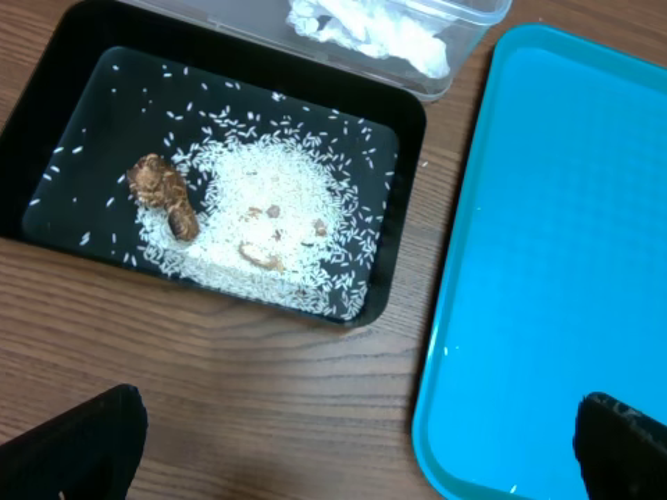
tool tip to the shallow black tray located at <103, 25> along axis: 305 mm.
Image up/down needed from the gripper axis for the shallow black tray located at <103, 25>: Up.
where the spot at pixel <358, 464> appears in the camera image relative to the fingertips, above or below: Below.
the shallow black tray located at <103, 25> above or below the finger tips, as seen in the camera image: Above.
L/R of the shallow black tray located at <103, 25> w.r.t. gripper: Left.
